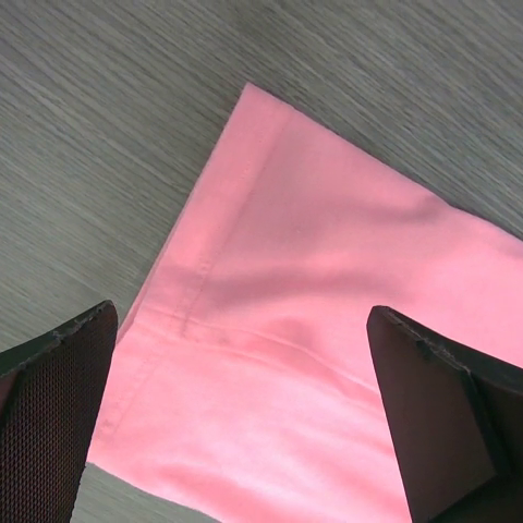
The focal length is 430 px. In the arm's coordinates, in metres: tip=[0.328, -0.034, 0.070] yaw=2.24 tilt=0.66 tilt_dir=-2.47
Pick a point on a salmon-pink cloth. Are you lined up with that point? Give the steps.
Salmon-pink cloth: pixel (241, 413)
Where the gripper would land if lowered vertically: (247, 275)
Offset right in the image: about -0.003 m
Offset up in the image: about -0.077 m
Image right, in the arm's axes = (cos(yaw), sin(yaw)) = (cos(2.24), sin(2.24)) = (-0.620, 0.784)
Image up, in the arm's axes = (-sin(yaw), cos(yaw)) = (-0.784, -0.620)
Move = offset right * image right + offset up * image up = -0.003 * (-0.620, 0.784) + (-0.077) * (-0.784, -0.620) = (0.062, 0.045) m
New position = tip + move = (0.328, -0.034) + (0.062, 0.045) = (0.390, 0.011) m
Length of the move = sqrt(0.062^2 + 0.045^2) = 0.077 m
Lined up (within 0.02 m)? 0.077 >= 0.02, so no
